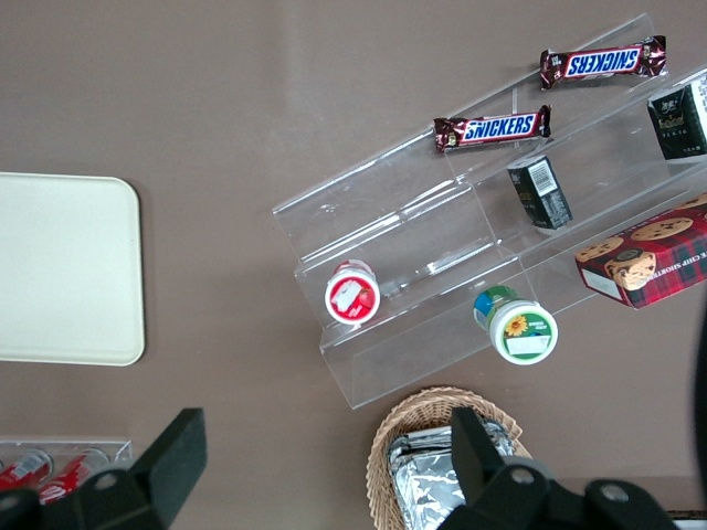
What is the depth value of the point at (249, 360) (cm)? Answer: roughly 60.9 cm
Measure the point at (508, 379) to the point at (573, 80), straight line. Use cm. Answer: roughly 39.0 cm
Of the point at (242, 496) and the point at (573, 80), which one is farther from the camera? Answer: the point at (242, 496)
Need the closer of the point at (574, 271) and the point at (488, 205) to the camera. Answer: the point at (574, 271)
